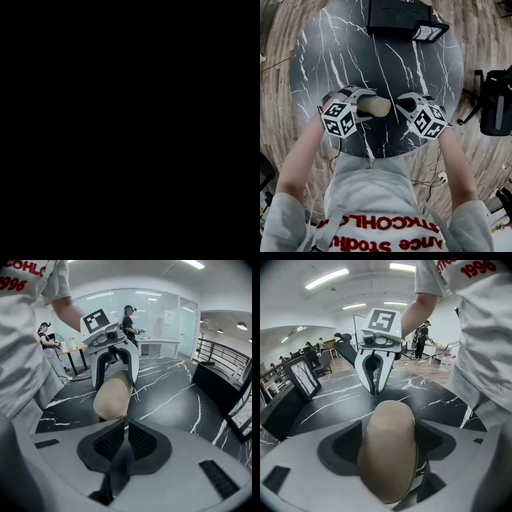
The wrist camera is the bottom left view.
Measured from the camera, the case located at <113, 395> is 134 millimetres away.
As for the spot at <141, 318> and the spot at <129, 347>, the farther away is the spot at <141, 318>.
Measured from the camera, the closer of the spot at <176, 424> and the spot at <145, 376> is the spot at <176, 424>.
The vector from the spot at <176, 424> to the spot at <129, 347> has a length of 195 millimetres.
